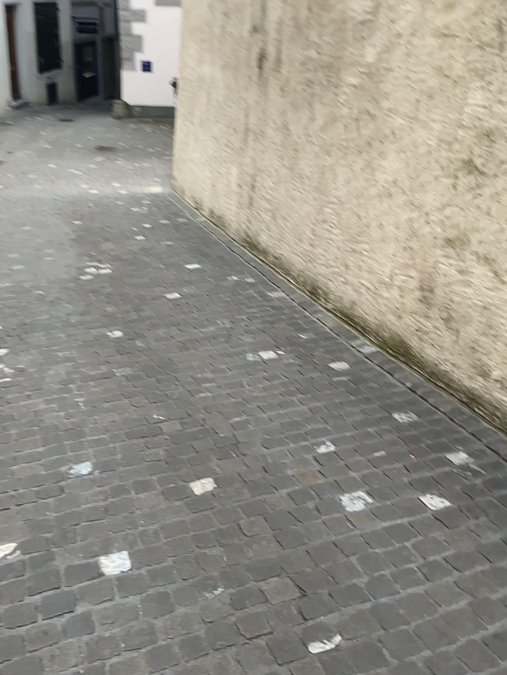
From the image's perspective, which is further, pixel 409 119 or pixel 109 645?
pixel 409 119

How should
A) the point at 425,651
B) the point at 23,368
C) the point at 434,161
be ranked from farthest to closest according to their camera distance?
the point at 23,368
the point at 434,161
the point at 425,651

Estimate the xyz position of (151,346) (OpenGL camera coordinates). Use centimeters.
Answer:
(-61, -5, -399)

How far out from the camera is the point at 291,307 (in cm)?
462

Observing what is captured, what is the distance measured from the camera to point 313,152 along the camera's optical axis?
14.5ft

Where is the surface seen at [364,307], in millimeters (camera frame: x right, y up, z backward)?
(640, 171, -3911)

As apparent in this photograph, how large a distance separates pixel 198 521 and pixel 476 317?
4.78 feet

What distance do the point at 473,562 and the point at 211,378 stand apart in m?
1.75

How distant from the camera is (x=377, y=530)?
2308 millimetres

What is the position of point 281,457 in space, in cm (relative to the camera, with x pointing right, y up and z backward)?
(12, -49, -279)

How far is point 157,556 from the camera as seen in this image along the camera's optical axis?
7.27 feet

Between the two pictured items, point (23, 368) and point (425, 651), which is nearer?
point (425, 651)

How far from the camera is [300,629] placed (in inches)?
75.0

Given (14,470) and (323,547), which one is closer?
(323,547)

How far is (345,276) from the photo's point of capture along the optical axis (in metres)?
4.12

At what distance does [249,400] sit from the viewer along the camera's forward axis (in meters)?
3.31

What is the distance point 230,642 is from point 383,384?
70.6 inches

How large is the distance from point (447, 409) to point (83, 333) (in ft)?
7.39

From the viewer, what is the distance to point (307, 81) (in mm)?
4439

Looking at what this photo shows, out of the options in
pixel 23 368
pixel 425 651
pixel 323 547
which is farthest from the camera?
pixel 23 368

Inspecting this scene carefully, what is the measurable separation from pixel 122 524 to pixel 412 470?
1.12m

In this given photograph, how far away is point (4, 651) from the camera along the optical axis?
186 centimetres

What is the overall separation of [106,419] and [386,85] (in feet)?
7.21
